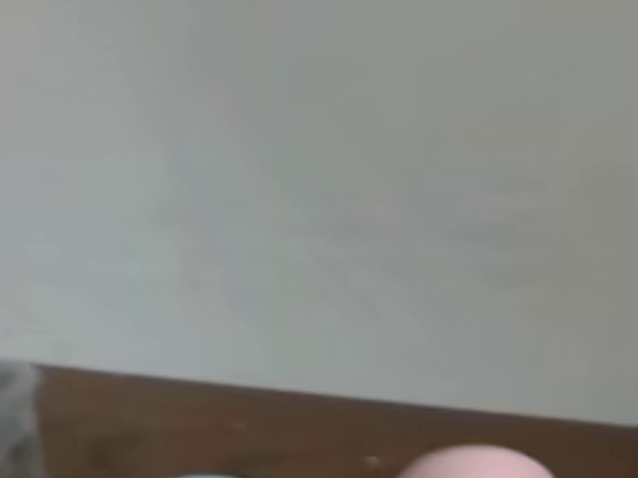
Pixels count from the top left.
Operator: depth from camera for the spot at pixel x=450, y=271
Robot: Maybe 60.7 centimetres.
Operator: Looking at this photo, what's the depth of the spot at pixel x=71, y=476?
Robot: The camera is 62.8 centimetres from the spot at pixel x=71, y=476.
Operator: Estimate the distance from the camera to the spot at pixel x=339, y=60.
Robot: I'd say 58.9 centimetres.
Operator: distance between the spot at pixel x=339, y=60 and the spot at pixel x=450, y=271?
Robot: They're about 16.0 centimetres apart.
